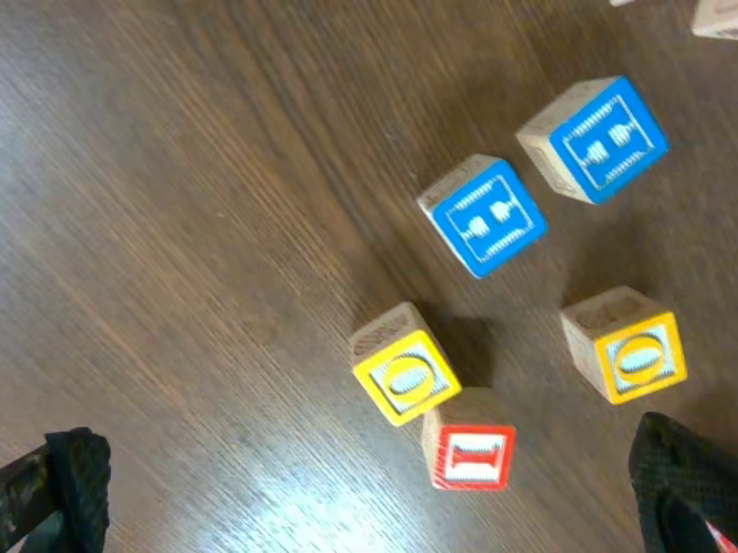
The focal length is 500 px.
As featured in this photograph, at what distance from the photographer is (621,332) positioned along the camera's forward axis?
0.601 ft

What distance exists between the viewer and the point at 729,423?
23.4cm

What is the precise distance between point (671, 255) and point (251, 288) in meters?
0.173

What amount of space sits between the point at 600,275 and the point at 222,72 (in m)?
0.168

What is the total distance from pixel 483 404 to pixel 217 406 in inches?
4.50

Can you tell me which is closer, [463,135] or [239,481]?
[463,135]

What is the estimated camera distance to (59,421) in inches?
8.46

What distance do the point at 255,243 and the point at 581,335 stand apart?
0.131m

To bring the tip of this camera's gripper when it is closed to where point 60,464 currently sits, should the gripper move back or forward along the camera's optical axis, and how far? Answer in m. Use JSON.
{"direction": "back", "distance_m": 0.020}

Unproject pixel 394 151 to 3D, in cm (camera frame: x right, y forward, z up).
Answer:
(0.9, 18.9, 4.7)

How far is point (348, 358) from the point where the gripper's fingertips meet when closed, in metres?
0.118

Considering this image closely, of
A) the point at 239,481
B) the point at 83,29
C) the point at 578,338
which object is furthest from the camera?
the point at 239,481

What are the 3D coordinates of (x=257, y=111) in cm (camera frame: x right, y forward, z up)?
(-4.1, 18.2, 6.1)

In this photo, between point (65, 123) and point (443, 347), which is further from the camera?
point (443, 347)

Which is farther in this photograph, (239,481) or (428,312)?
(239,481)

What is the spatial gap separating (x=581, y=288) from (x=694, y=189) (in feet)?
0.188

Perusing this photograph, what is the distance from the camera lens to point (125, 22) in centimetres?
17.1

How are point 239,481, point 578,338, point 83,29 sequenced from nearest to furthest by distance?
1. point 83,29
2. point 578,338
3. point 239,481

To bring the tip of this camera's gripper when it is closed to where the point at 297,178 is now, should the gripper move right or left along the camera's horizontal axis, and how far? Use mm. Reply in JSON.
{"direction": "left", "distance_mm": 24}

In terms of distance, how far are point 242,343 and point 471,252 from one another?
10.2 centimetres

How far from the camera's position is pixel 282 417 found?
22.0 cm

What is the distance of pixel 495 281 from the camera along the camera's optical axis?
207mm

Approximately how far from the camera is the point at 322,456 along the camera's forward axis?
228mm

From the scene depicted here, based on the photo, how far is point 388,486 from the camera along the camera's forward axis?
23.4 cm

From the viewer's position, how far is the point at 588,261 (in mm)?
207

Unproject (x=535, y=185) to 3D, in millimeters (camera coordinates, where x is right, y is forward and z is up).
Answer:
(65, 196, 36)

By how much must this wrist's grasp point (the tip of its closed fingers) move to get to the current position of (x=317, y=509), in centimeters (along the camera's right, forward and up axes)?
(-2.1, 14.1, -7.7)
